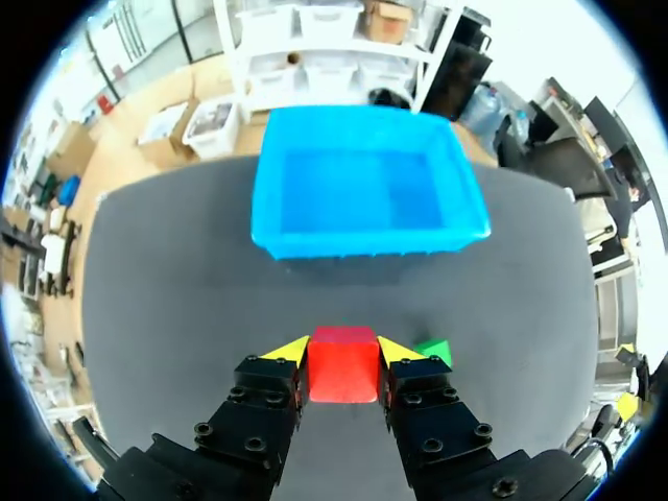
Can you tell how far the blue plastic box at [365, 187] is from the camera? 10.5 inches
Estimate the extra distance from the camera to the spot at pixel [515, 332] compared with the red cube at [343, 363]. 5.5 inches
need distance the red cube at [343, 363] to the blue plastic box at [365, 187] 8.7 inches
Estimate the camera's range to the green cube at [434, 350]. 7.7 inches
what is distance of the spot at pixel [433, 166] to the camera 10.9 inches
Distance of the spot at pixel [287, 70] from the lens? 33.8 inches
